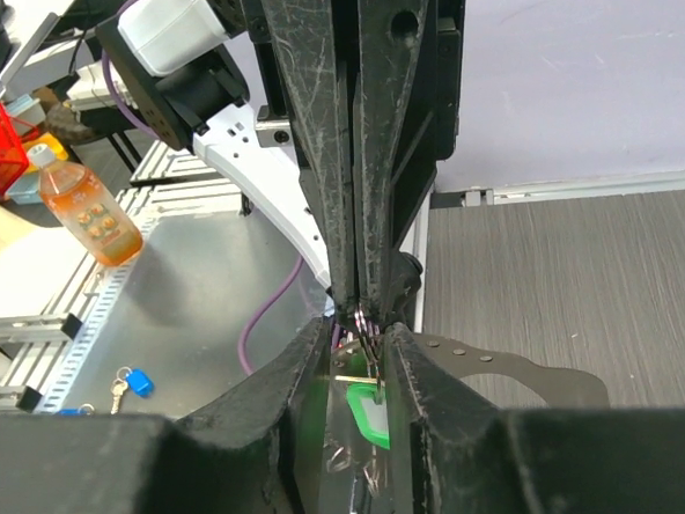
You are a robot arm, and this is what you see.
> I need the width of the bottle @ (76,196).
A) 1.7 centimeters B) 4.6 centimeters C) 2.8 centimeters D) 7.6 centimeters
D) 7.6 centimeters
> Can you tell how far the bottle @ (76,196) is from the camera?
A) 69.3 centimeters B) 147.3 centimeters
A) 69.3 centimeters
